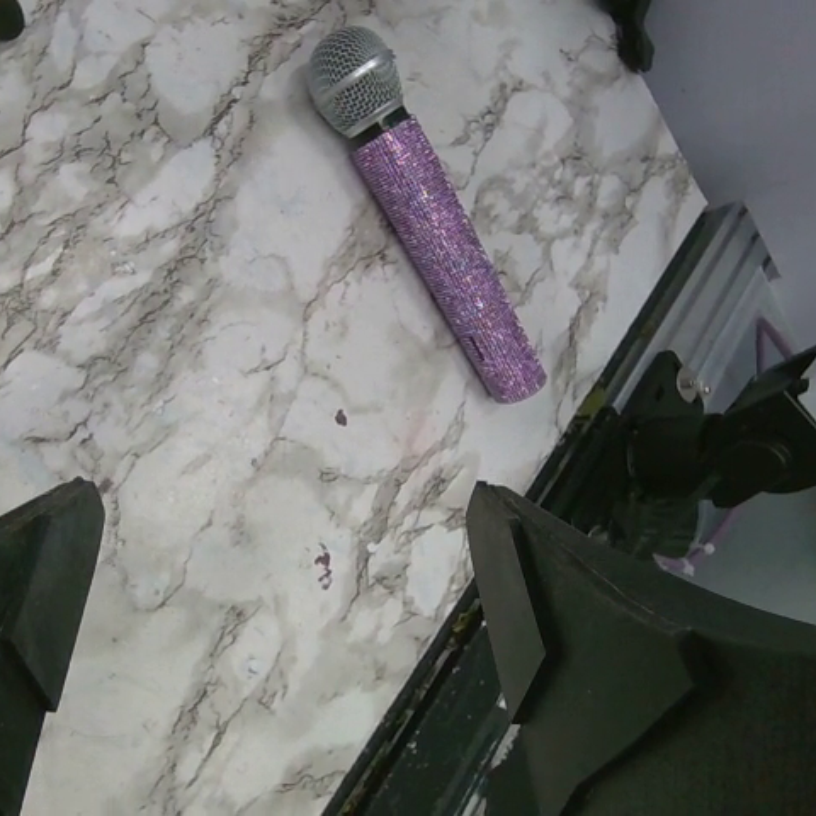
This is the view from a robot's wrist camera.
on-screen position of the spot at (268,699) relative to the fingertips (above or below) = below
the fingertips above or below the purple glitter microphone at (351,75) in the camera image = below
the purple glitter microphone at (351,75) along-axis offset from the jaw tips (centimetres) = 28
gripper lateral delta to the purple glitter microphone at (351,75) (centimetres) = 3 right
